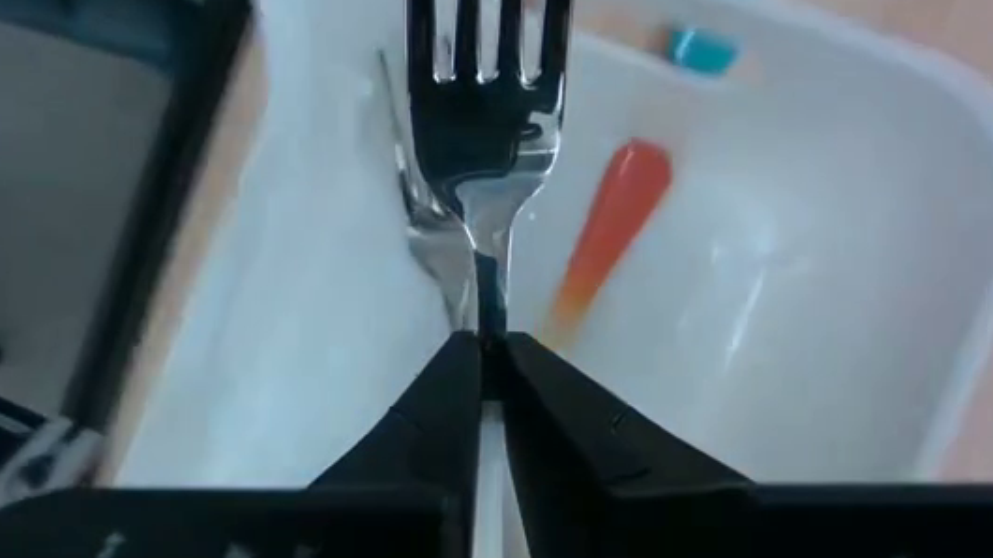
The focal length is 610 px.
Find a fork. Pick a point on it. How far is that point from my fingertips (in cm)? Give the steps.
Where the fingertips would meet: pixel (503, 364), depth ≈ 10.9 cm
Fork: pixel (482, 120), depth ≈ 9.4 cm
Ahead = object depth − fingertip depth = 9.4 − 10.9 = -1.5 cm
Right of the fingertips ≈ -0.5 cm
Down from the fingertips ≈ -4.0 cm
Total distance = √(ahead² + right² + down²) = √((-1.5)² + (-0.5)² + (-4.0)²) = 4.3 cm
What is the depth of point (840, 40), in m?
0.175
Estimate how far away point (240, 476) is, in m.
0.189
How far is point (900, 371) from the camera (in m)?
0.168
